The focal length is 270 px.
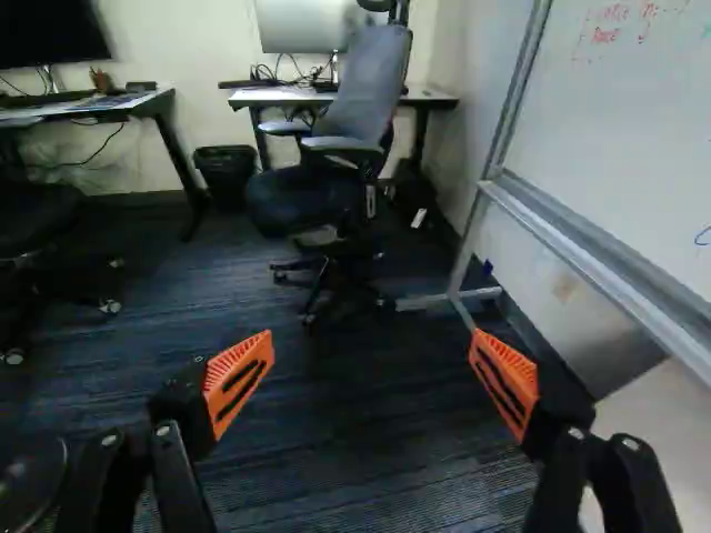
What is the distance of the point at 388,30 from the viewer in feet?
2.792

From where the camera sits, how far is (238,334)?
117.5 cm

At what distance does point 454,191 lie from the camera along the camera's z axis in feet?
5.602

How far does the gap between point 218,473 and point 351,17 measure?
84.80 inches

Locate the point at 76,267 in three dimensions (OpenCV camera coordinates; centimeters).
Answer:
(-164.1, -5.7, 146.0)

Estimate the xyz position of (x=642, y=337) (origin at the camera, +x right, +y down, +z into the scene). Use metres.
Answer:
(0.781, 0.169, 0.731)

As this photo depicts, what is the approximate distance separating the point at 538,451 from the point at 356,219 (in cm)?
97.0

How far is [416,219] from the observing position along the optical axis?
1771mm

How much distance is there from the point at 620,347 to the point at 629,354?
31mm

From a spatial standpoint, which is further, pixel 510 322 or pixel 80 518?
pixel 510 322

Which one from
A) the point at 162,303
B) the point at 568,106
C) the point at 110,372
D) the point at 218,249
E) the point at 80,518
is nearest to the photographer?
the point at 80,518

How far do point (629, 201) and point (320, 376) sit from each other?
1.025 m

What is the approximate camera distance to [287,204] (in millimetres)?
987

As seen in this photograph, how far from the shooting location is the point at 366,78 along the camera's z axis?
923 millimetres

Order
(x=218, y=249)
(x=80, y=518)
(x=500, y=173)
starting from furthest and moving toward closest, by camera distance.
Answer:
(x=218, y=249) → (x=500, y=173) → (x=80, y=518)

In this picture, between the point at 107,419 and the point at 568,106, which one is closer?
the point at 568,106

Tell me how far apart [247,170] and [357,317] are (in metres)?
1.349

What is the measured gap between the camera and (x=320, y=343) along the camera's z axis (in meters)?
1.152

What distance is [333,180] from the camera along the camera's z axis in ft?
3.631

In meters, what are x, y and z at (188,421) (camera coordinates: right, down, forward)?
(-0.074, 0.060, 0.109)

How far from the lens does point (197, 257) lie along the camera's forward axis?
61.48 inches

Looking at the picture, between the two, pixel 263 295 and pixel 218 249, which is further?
pixel 218 249

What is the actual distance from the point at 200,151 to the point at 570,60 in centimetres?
202.1
